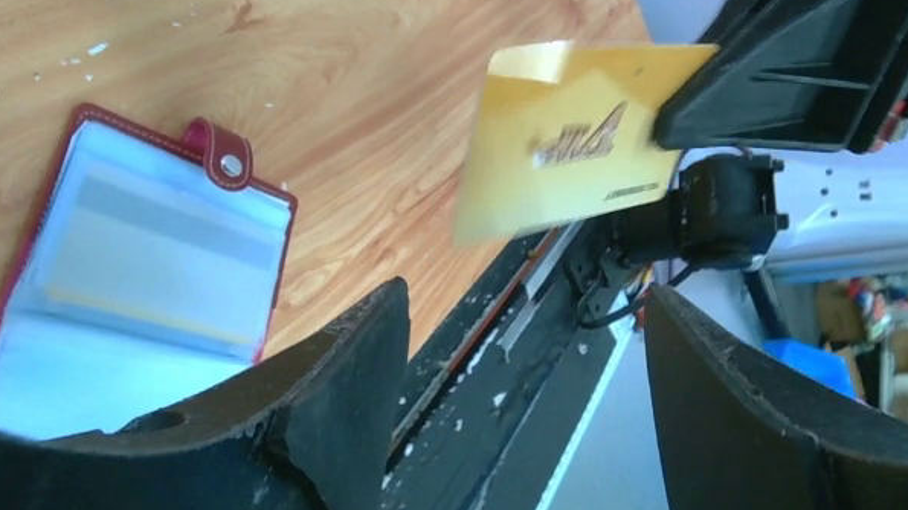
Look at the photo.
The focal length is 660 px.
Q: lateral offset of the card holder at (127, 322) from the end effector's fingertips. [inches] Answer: 6.1 in to the left.
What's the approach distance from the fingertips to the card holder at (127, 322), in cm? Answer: 4.6 cm.
